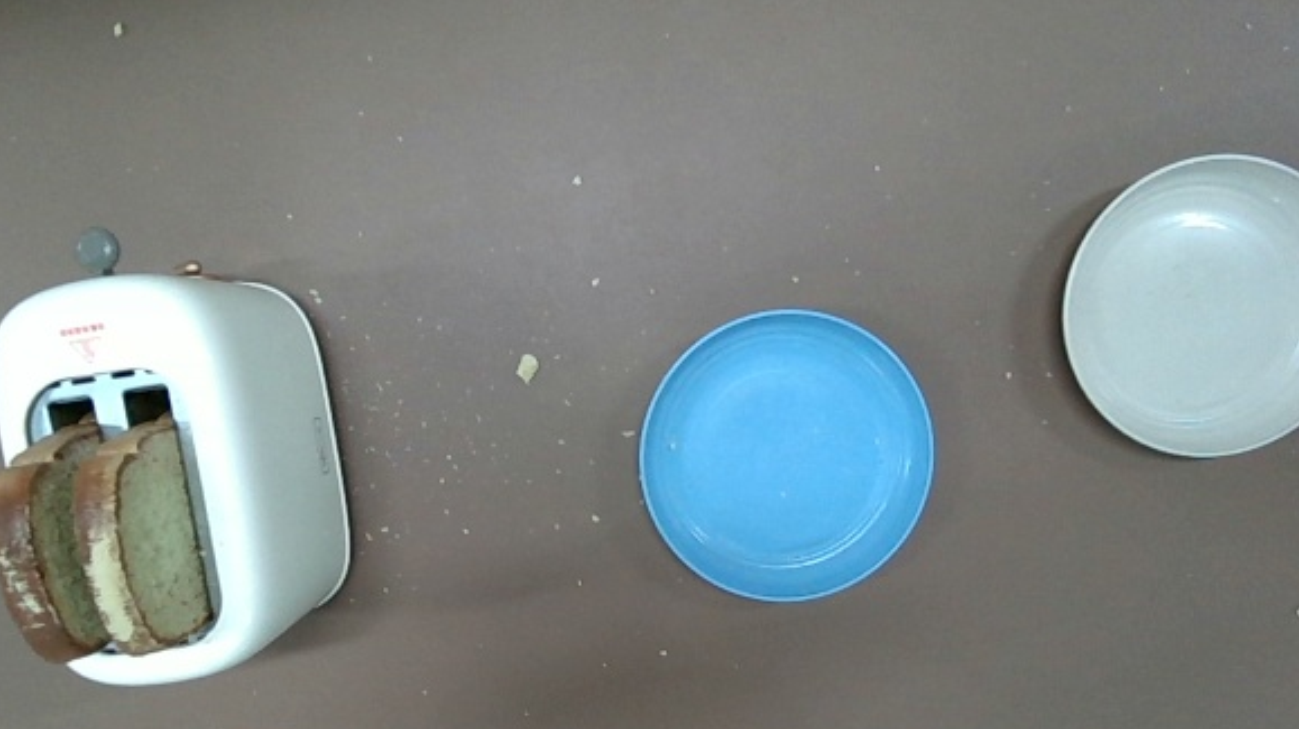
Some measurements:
Before I do anything, I need to know how wide the blue plate is. Give it in millimetres. No need to be exact. Use a full sentence.
Answer:
The real-world width of the blue plate is close to 197 mm.
From the camera's point of view, is the toaster or the slice at (37,566) farther away? Use a full sentence.
Answer:
Of the slice at (37,566) and the toaster, the one sitting further away is the toaster.
At what distance from the camera does the blue plate appear (millimetres)? No need to be exact. Use a full sentence.
Answer:
The estimated depth of the blue plate from the camera is 602 mm.
